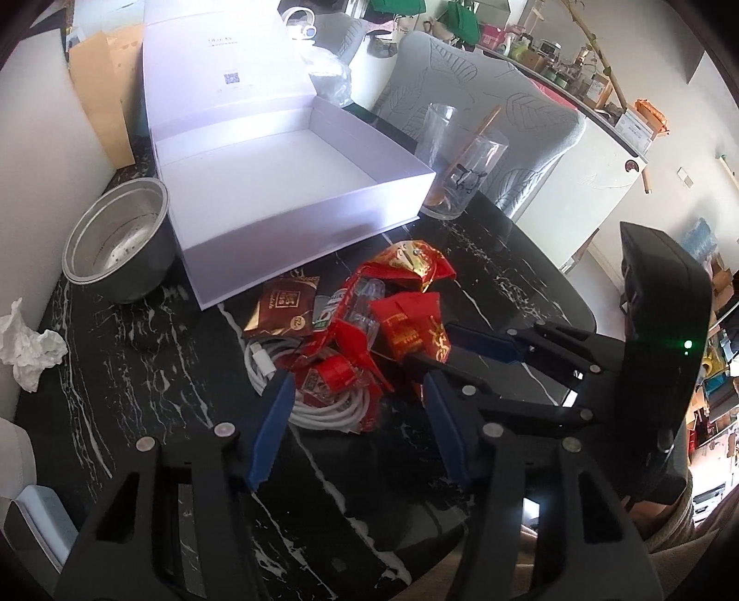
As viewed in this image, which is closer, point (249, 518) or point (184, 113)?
point (249, 518)

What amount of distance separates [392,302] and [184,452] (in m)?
0.14

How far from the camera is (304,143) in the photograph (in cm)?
32.3

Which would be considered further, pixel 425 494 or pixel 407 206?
pixel 407 206

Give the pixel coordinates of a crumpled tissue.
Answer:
(28, 342)

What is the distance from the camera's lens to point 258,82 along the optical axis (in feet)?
0.87

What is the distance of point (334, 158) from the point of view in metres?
0.32

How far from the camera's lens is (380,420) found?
0.17 meters

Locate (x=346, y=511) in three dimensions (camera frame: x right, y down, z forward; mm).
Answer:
(-7, 123, 129)

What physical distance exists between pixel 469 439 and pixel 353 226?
187 mm

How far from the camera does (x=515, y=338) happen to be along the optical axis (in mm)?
156

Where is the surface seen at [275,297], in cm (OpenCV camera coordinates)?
(-5.3, 0.0, 17.4)

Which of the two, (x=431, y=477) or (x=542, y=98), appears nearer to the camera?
(x=431, y=477)

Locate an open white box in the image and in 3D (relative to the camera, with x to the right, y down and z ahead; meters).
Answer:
(296, 176), at (-0.068, -0.129, 0.278)

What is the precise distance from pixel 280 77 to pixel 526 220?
63.62 inches

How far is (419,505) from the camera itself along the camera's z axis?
0.450 feet

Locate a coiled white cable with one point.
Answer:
(320,413)

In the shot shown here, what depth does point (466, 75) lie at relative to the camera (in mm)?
432

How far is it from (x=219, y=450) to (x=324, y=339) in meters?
0.09

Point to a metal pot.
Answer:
[116, 250]

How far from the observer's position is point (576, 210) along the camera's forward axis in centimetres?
115.2
